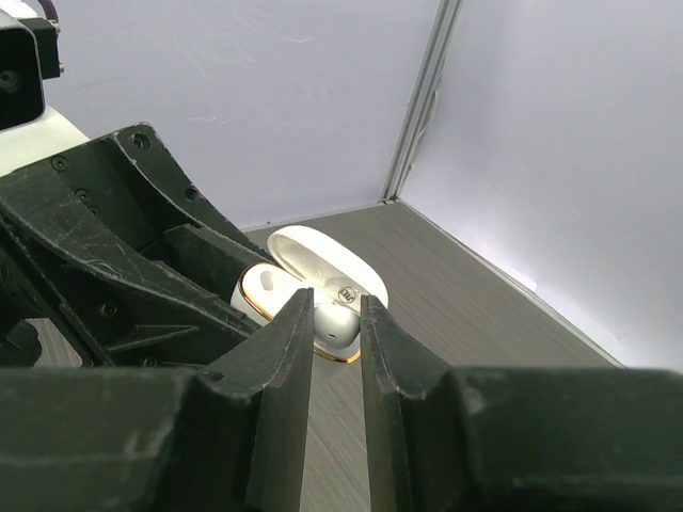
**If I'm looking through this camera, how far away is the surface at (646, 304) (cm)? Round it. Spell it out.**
Sixty-two centimetres.

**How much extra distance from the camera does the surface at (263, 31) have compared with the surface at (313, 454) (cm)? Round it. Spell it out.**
Seventeen centimetres.

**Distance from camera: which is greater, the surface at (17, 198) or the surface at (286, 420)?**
The surface at (17, 198).

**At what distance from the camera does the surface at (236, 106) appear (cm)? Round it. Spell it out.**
Sixty-four centimetres.

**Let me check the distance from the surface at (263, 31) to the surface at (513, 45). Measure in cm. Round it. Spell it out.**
Forty-one centimetres.

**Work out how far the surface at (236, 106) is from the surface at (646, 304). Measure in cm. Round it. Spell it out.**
Sixty-nine centimetres.

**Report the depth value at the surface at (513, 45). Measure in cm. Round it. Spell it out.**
Sixty-nine centimetres.

